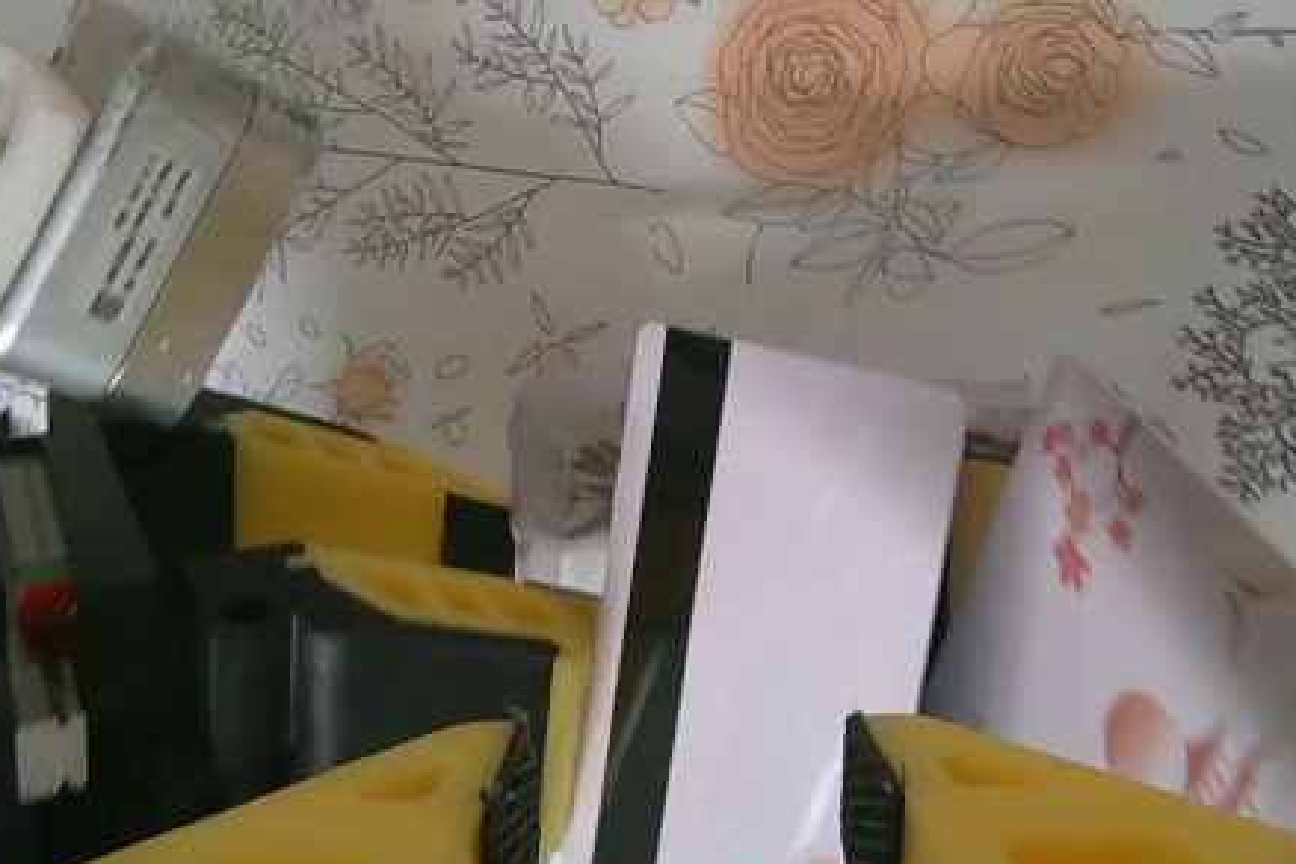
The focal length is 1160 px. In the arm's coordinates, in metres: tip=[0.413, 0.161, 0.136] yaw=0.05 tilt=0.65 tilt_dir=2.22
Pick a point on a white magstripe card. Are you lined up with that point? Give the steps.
White magstripe card: pixel (770, 628)
Spot straight below the gripper: (856, 654)
Error right in the picture: about -0.012 m
Error up in the picture: about 0.002 m
Picture right, in the arm's axes = (cos(yaw), sin(yaw)) = (cos(0.05), sin(0.05)) = (0.999, 0.050)
Picture up, in the arm's axes = (-sin(yaw), cos(yaw)) = (-0.050, 0.999)
Move = error right * picture right + error up * picture up = -0.012 * (0.999, 0.050) + 0.002 * (-0.050, 0.999) = (-0.012, 0.001) m
Target = tip + move = (0.413, 0.161) + (-0.012, 0.001) = (0.401, 0.162) m
Length of the move = sqrt((-0.012)^2 + 0.001^2) = 0.012 m
Lined up (within 0.02 m)? 0.012 < 0.02, so yes
